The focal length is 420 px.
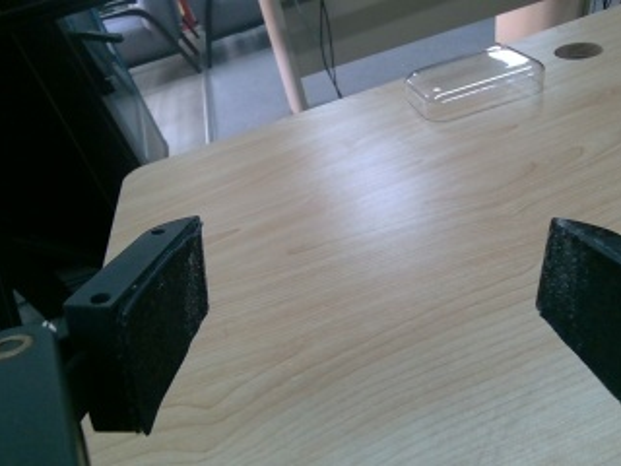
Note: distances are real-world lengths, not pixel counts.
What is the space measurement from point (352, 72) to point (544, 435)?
1.885 meters

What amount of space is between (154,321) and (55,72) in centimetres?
129.7

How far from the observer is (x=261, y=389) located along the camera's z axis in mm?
251

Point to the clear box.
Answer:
(476,82)

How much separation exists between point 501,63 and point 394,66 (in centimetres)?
150.5

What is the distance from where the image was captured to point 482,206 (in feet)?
1.032

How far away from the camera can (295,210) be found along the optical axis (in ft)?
1.235

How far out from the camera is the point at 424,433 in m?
0.206

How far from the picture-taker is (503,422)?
0.653 feet

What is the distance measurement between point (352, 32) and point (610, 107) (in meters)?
1.222

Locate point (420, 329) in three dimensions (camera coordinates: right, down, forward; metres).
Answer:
(0.066, 0.058, 0.251)

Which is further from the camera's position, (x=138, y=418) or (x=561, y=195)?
(x=561, y=195)

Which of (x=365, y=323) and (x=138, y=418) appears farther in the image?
(x=365, y=323)

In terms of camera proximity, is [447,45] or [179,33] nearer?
[447,45]

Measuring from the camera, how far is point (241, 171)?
0.454 metres

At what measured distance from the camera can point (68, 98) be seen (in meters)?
1.158

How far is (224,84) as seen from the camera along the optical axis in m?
2.711

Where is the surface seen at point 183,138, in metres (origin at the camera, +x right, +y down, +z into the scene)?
(-0.657, -0.489, 2.219)
